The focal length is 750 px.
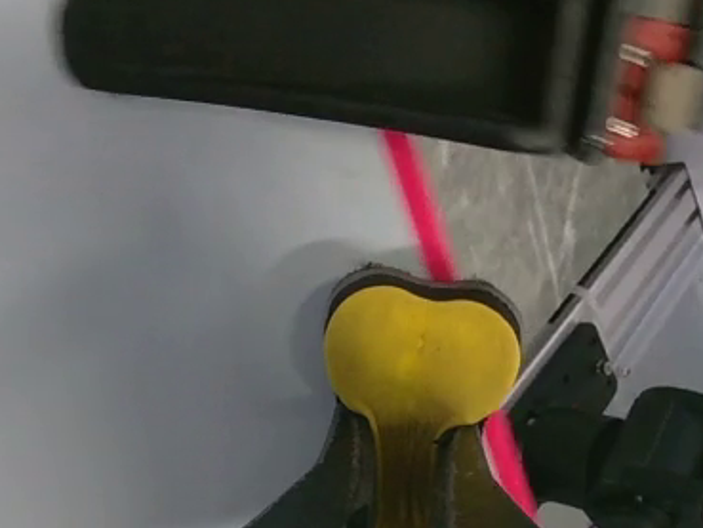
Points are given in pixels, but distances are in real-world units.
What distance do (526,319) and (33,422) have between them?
38.6 centimetres

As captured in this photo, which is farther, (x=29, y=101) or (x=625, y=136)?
(x=29, y=101)

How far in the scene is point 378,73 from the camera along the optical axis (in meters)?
0.123

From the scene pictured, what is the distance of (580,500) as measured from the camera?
42.6cm

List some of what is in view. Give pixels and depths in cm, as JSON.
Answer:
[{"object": "small yellow eraser block", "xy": [416, 347], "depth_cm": 13.0}]

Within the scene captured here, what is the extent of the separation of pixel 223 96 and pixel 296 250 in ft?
0.134

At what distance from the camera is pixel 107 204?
5.94 inches

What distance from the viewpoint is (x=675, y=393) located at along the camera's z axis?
0.393 m

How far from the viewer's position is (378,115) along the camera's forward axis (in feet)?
0.391

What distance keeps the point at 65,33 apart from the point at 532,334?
42.1 centimetres

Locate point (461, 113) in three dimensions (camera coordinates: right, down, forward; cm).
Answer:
(1.7, -2.3, 11.7)

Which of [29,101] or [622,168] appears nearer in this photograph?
[29,101]

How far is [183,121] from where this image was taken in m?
0.149

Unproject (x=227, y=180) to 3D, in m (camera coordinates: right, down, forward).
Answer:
(-0.024, -0.016, 0.152)

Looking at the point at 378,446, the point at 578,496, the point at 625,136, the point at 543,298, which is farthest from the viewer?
the point at 543,298

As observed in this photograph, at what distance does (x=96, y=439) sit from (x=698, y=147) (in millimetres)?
579

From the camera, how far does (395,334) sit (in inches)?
5.15

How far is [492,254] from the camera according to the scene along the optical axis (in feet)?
1.553
